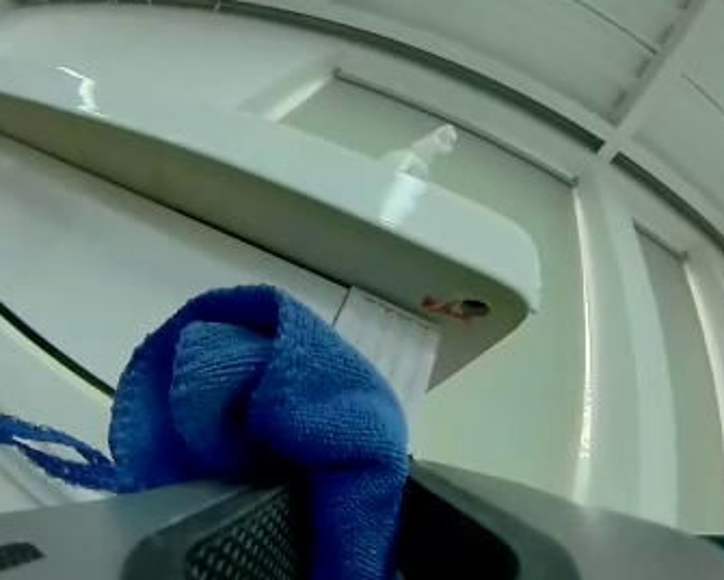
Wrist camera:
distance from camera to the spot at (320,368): 8.0 centimetres
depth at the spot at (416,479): 8.3 centimetres
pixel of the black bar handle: not in frame
